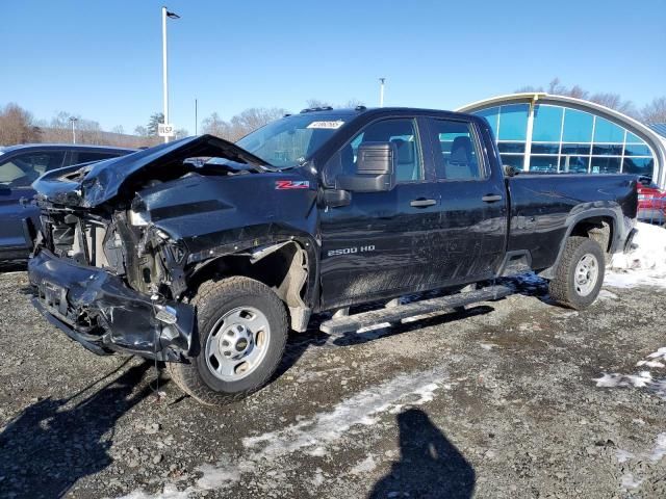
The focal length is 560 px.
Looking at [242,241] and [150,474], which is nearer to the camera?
[150,474]

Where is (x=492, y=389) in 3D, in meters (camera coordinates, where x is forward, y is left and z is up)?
(4.25, -1.22, -1.07)

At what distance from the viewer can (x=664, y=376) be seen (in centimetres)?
461

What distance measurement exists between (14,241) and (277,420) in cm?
495

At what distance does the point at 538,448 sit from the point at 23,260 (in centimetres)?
692

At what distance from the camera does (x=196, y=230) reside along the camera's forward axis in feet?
11.2

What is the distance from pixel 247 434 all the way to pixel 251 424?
0.12 meters

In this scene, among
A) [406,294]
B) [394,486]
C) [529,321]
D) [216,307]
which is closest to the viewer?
[394,486]

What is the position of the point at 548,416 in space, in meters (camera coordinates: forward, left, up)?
(3.84, -1.49, -1.15)

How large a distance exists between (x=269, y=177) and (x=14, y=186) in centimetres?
478

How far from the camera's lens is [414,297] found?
6.77 meters

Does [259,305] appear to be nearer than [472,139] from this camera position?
Yes

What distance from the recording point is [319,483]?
2977mm

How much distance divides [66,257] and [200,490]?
2.22 metres

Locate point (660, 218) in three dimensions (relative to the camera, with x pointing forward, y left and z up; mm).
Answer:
(15516, -9136, 857)

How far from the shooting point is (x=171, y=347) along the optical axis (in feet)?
11.1

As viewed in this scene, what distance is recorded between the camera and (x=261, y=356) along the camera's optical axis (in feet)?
13.0

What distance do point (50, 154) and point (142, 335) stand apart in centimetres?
512

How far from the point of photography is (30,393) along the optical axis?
390cm

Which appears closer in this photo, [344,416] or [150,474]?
[150,474]

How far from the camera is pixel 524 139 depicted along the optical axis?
31500 millimetres

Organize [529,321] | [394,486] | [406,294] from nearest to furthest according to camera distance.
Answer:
[394,486] < [406,294] < [529,321]

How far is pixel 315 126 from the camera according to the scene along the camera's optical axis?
460 cm
